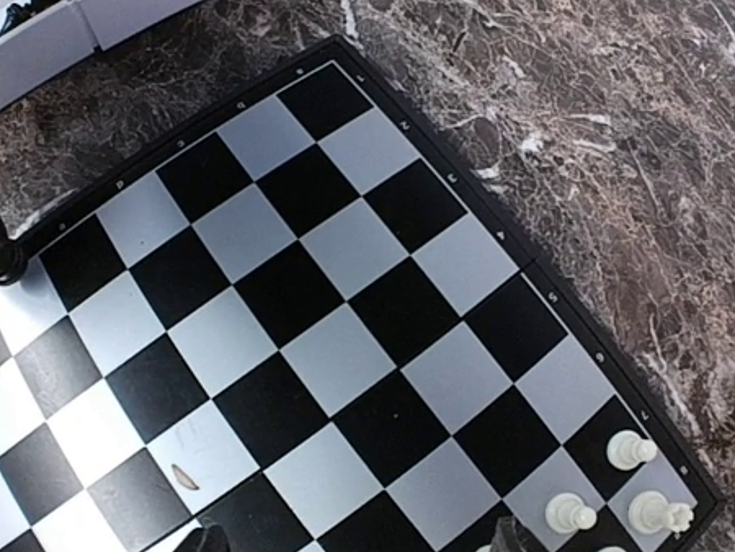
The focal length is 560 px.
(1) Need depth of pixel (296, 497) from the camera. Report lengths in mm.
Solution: 191 mm
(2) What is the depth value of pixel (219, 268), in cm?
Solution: 21.4 cm
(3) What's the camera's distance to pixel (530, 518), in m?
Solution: 0.193 m
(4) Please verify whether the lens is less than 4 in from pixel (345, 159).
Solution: Nope
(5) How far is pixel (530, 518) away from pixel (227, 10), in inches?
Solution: 11.2 in
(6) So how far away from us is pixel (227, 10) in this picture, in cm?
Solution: 27.4 cm
